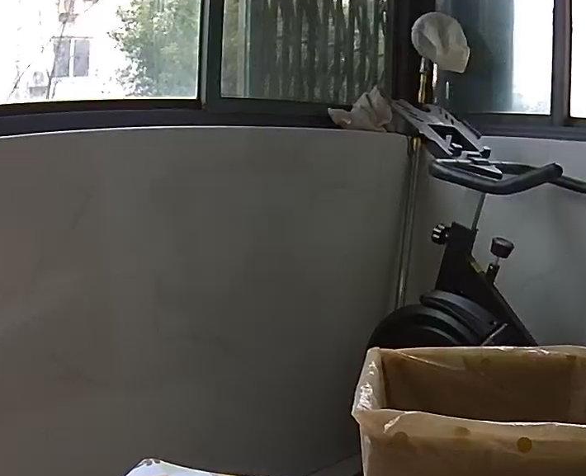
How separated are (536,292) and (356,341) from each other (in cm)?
56.1

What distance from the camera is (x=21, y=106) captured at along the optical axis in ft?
4.38

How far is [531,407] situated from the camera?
0.59 metres

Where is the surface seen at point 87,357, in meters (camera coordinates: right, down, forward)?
(-0.465, 0.248, 1.329)

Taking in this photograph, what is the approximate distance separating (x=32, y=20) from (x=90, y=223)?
1.776 feet

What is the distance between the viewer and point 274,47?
6.156 feet

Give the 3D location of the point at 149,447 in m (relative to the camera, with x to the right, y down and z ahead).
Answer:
(-0.364, 0.496, 1.444)

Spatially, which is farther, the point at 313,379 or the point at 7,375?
the point at 313,379

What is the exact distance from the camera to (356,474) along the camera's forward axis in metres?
1.93

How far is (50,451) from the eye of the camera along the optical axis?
1.28 m

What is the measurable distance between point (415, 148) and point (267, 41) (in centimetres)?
57.4

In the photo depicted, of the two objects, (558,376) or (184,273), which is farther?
(184,273)

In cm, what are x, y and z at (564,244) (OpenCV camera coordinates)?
(73.7, 0.0, 159.8)

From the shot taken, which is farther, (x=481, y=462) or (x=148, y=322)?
(x=148, y=322)

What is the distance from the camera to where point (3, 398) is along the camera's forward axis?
1.21 m

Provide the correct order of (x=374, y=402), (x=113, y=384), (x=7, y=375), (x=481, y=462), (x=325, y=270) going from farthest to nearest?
(x=325, y=270) → (x=113, y=384) → (x=7, y=375) → (x=374, y=402) → (x=481, y=462)

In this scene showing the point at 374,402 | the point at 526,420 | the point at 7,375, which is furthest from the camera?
the point at 7,375

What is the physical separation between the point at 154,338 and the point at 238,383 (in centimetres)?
28.9

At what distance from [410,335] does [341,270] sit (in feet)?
0.95

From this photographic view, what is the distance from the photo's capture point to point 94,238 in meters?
1.32

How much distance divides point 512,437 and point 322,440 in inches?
58.51

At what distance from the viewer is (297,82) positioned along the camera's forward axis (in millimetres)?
1927

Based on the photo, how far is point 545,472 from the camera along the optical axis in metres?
0.41
